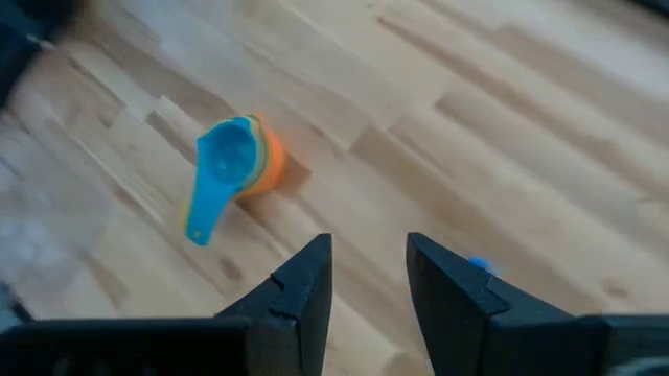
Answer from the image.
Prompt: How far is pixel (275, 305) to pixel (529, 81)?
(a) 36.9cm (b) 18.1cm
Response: (a) 36.9cm

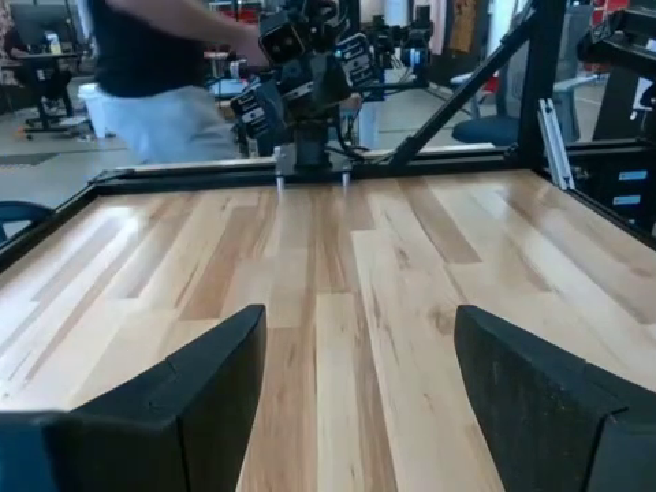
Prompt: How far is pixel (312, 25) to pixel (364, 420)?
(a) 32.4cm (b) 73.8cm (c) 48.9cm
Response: (c) 48.9cm

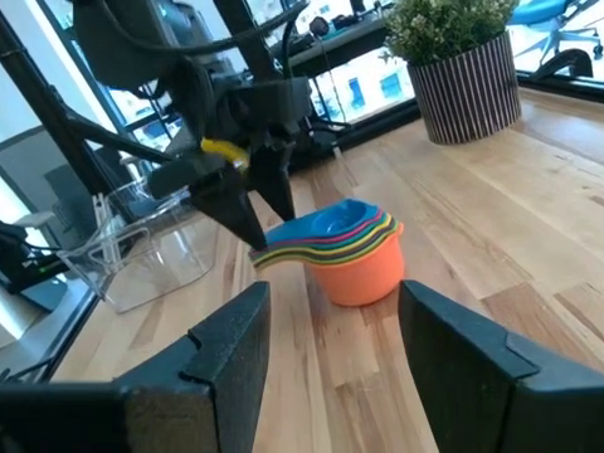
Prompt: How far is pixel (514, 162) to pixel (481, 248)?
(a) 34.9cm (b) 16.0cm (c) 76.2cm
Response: (b) 16.0cm

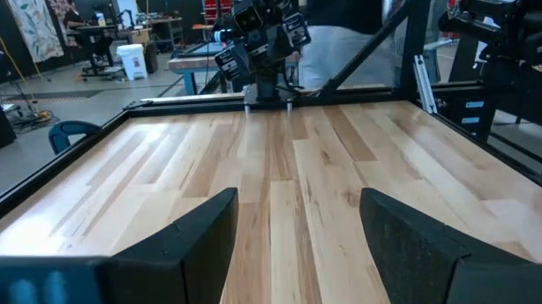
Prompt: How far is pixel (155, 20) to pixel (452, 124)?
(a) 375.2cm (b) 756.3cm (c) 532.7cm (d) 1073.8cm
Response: (c) 532.7cm

